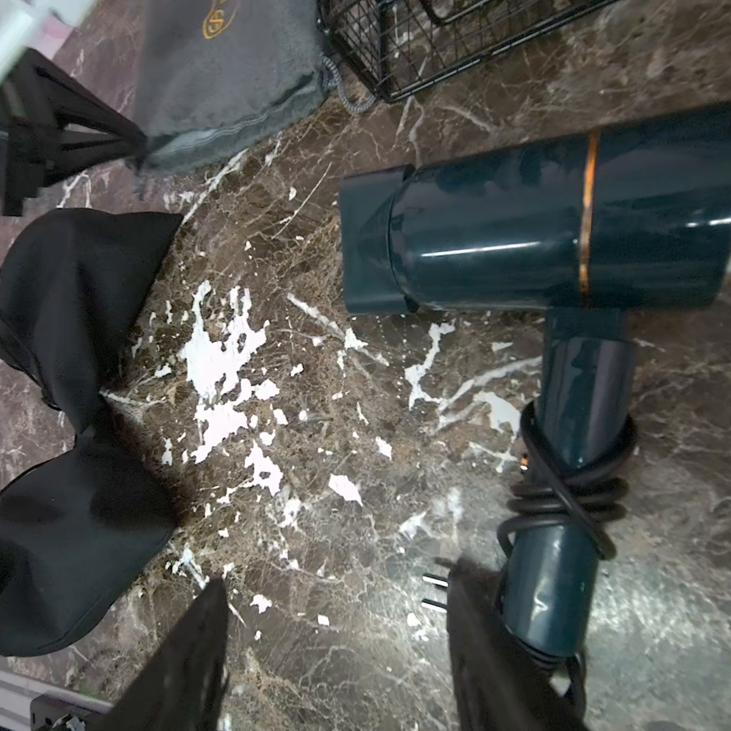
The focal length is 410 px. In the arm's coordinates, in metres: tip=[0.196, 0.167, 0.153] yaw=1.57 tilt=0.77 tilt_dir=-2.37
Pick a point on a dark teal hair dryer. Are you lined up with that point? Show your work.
Dark teal hair dryer: at (585, 226)
Spot straight below the gripper: (494, 486)
Offset right in the image ≈ 0.047 m
Offset up in the image ≈ 0.101 m
Image right, in the arm's axes = (cos(yaw), sin(yaw)) = (cos(1.57), sin(1.57)) = (0.001, 1.000)
Image up, in the arm's axes = (-sin(yaw), cos(yaw)) = (-1.000, 0.001)
Move = offset right · image right + offset up · image up = 0.047 · (0.001, 1.000) + 0.101 · (-1.000, 0.001) = (-0.101, 0.047) m
Goal = tip + move = (0.196, 0.167) + (-0.101, 0.047) = (0.095, 0.214) m
Length of the move = √((-0.101)² + 0.047²) = 0.111 m
Lined up (within 0.02 m)? 0.111 ≥ 0.02, so no
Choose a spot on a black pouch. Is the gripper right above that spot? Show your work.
Black pouch: at (69, 534)
Spot straight below the gripper: (494, 486)
Offset right in the image ≈ -0.289 m
Offset up in the image ≈ -0.054 m
Image right, in the arm's axes = (cos(yaw), sin(yaw)) = (cos(1.57), sin(1.57)) = (0.001, 1.000)
Image up, in the arm's axes = (-sin(yaw), cos(yaw)) = (-1.000, 0.001)
Move = offset right · image right + offset up · image up = -0.289 · (0.001, 1.000) + (-0.054) · (-1.000, 0.001) = (0.054, -0.289) m
Goal = tip + move = (0.196, 0.167) + (0.054, -0.289) = (0.250, -0.122) m
Length of the move = √(0.054² + (-0.289)²) = 0.294 m
Lined up (within 0.02 m)? 0.294 ≥ 0.02, so no
